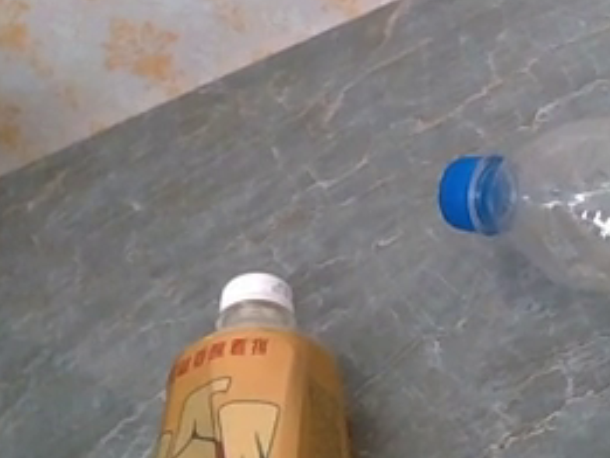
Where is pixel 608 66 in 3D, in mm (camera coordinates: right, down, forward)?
(140, -75, 407)

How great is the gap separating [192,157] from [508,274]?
260 millimetres

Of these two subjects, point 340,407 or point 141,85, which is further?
point 141,85

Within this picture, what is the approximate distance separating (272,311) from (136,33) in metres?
0.309

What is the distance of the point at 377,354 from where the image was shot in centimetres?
37.5

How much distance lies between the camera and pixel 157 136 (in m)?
0.609

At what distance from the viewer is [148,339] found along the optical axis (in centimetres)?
47.1

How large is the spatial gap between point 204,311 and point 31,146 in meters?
0.300

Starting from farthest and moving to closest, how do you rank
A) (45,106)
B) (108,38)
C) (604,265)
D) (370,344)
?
(45,106), (108,38), (370,344), (604,265)

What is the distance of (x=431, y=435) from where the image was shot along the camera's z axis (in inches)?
13.14

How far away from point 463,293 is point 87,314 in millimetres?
236

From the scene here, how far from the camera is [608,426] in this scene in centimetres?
29.4

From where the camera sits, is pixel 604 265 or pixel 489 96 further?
pixel 489 96

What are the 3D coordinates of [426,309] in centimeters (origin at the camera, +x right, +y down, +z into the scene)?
(5.1, 3.3, 37.6)

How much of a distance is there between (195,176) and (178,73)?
11.2 centimetres

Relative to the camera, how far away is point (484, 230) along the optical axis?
1.137 feet

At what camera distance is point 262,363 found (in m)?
0.322

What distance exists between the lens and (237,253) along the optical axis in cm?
47.6

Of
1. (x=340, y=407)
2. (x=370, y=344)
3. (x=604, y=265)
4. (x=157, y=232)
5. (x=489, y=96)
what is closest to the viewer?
(x=604, y=265)

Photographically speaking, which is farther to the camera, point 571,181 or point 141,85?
point 141,85

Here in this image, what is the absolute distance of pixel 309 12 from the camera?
1.900ft

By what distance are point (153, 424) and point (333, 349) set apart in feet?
0.313

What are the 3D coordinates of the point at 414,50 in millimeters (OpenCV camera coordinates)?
(62, -100, 505)
